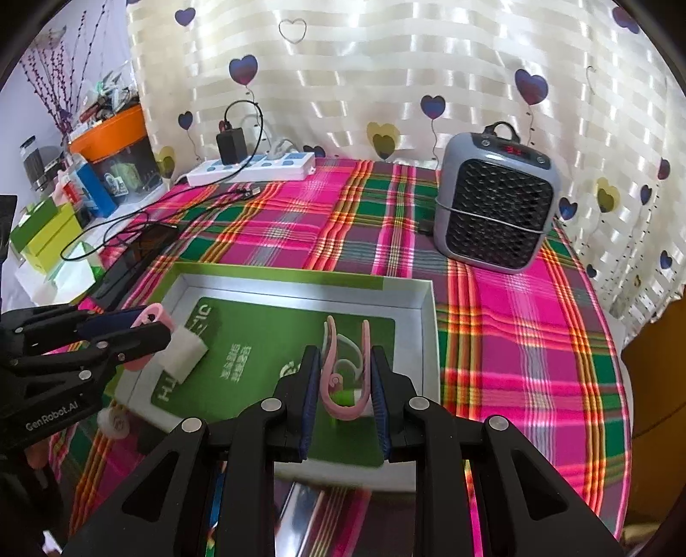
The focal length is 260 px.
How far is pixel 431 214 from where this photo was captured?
1.048ft

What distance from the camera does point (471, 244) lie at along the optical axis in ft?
0.740

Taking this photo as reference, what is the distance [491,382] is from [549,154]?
0.417 meters

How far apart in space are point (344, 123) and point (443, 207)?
0.987 ft

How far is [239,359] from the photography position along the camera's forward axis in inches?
7.47

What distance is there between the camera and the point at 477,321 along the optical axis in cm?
20.5

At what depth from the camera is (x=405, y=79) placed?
12.42 inches

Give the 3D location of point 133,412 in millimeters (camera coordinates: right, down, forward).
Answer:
(-174, 105, 151)

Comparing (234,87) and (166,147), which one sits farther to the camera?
(166,147)

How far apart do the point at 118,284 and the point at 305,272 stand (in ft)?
0.848

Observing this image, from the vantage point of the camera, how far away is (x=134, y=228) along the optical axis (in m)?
0.345

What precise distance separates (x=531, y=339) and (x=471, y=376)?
0.255ft

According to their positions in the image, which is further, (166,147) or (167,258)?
(166,147)

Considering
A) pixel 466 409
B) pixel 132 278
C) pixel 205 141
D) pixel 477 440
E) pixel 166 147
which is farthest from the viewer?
pixel 205 141

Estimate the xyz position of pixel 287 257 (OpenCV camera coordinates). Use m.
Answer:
(-0.056, -0.031, 0.270)

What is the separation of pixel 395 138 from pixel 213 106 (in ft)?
1.262

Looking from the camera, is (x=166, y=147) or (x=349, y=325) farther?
(x=166, y=147)

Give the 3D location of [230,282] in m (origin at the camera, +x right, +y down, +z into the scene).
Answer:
(-0.102, -0.004, 0.229)

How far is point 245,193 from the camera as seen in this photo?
1.265ft

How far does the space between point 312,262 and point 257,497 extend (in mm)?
234

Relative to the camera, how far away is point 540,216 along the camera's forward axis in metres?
0.179

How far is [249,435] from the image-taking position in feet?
0.199

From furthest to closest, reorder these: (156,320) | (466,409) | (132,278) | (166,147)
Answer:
1. (166,147)
2. (132,278)
3. (466,409)
4. (156,320)
